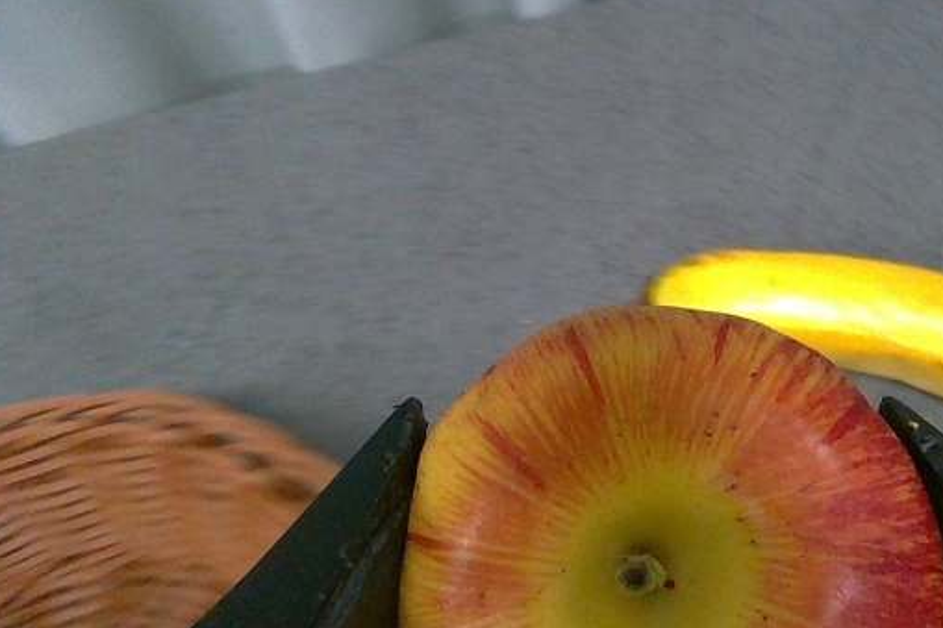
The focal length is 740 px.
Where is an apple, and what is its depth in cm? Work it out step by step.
Location: (667, 501)
Endpoints: (415, 498), (927, 498)
Span in the image = 927 − 415 = 512 px
Actual span ≈ 5.4 cm
Depth = focal length × actual span / span in the image = 740 × 5.4 / 512 = 7.8 cm
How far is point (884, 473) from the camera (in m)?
0.08
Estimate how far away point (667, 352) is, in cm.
8.0
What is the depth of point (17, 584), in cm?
22.5
